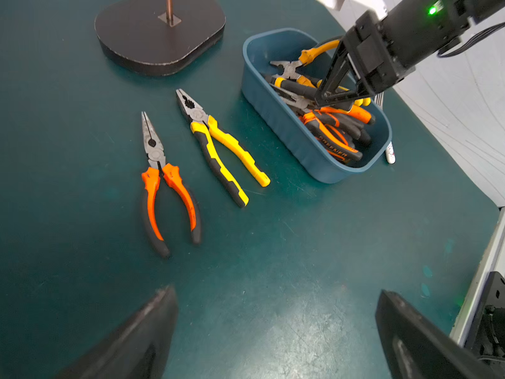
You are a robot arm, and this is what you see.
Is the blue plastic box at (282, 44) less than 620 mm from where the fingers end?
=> Yes.
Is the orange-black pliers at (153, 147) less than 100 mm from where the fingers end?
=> No.
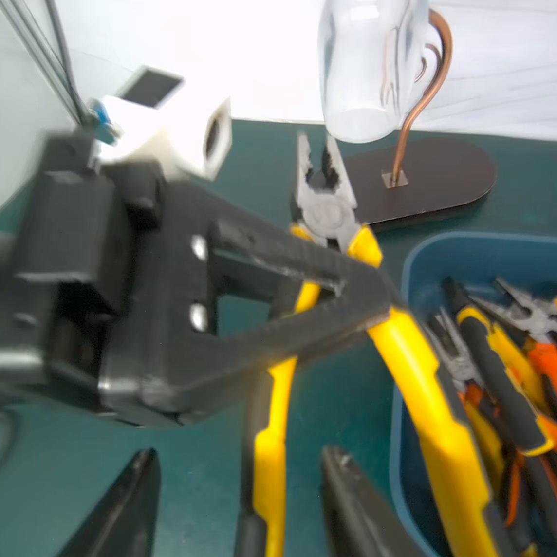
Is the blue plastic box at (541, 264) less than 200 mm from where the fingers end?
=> No.
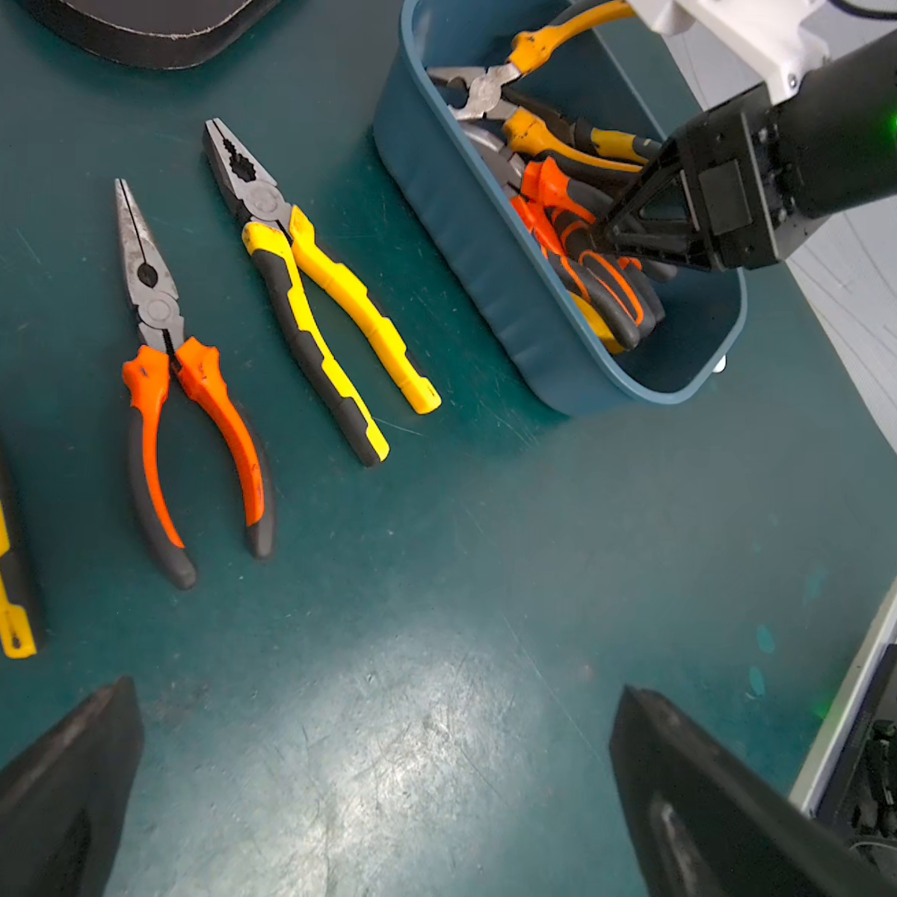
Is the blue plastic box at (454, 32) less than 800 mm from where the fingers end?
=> Yes.
